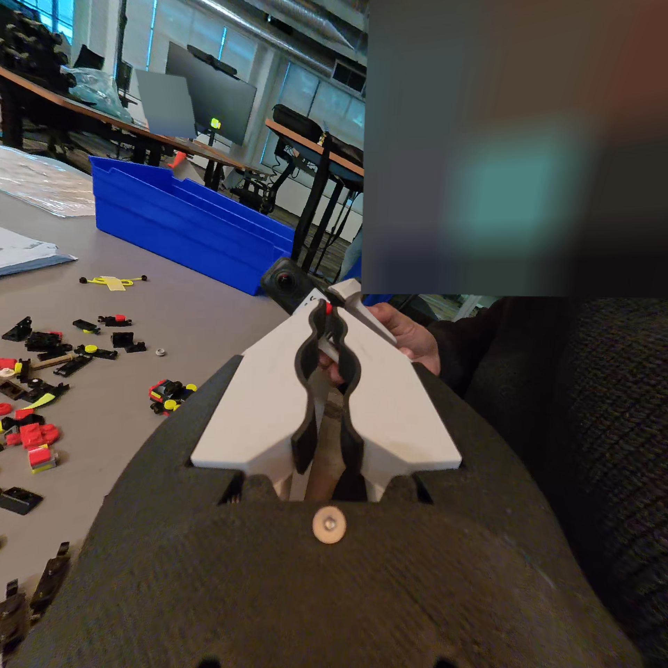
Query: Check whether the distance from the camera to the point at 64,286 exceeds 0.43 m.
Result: no
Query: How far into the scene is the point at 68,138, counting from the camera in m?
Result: 2.35 m
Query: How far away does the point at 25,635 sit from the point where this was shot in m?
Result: 0.12 m
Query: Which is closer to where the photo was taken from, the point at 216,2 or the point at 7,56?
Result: the point at 7,56
